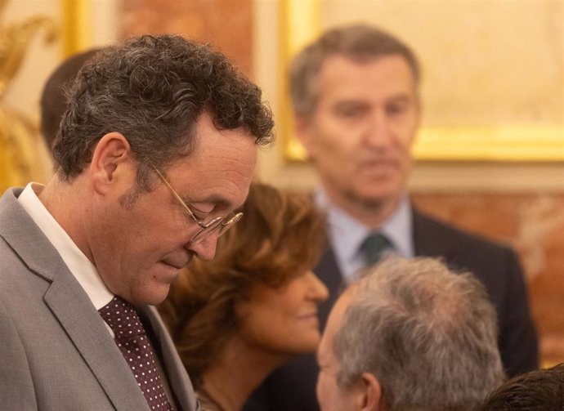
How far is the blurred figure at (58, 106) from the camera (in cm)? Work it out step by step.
Edge pixels: (99, 48), (48, 151)
Actual span: about 33.5 cm
Apparent span = sqrt((99 - 48)^2 + (151 - 48)^2) = 115 px
Focal length: about 2290 px
Distance from the camera = focal length * actual span / apparent span = 2290 * 33.5 / 115 = 667.1 cm
